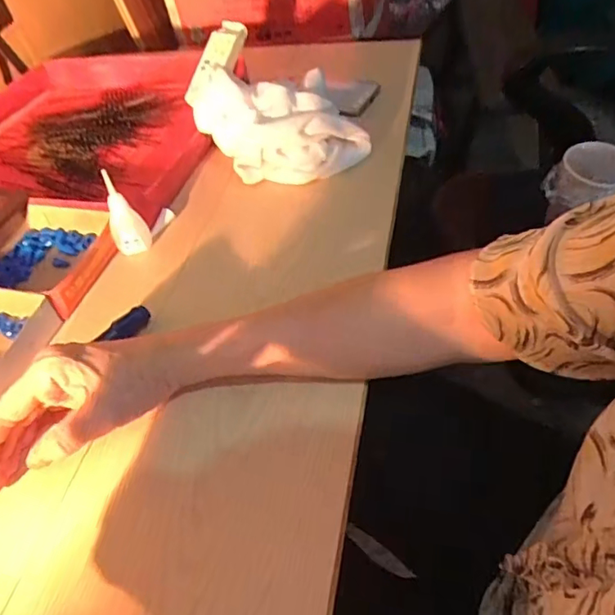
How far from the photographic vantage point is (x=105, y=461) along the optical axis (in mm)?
382

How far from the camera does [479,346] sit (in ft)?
1.26

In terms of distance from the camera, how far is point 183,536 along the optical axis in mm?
346

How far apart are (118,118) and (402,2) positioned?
2.604 ft

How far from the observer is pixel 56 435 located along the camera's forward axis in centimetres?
35.7

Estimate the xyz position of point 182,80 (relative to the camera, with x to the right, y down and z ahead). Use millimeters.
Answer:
(-170, -310, 731)

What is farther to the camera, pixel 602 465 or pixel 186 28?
pixel 186 28

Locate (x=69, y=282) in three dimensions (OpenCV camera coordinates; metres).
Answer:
(-0.213, -0.022, 0.480)

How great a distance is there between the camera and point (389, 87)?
974 mm

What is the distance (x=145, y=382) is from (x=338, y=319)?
14.6 cm

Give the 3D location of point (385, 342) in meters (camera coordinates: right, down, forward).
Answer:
(0.058, 0.026, 0.394)

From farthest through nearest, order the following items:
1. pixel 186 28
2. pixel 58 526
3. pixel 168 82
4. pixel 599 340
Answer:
1. pixel 186 28
2. pixel 168 82
3. pixel 58 526
4. pixel 599 340

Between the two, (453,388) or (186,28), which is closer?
(453,388)

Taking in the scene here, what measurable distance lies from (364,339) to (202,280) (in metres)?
0.25

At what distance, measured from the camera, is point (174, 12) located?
0.92 metres

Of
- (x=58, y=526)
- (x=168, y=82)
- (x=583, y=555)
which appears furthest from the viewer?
(x=168, y=82)

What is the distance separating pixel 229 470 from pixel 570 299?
24.8 cm

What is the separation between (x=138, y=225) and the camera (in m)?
0.53

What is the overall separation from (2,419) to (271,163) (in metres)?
0.36

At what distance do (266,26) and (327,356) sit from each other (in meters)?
0.74

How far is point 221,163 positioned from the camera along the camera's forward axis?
61.2 cm

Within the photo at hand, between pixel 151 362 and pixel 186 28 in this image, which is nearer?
pixel 151 362

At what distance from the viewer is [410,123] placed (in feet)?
3.75
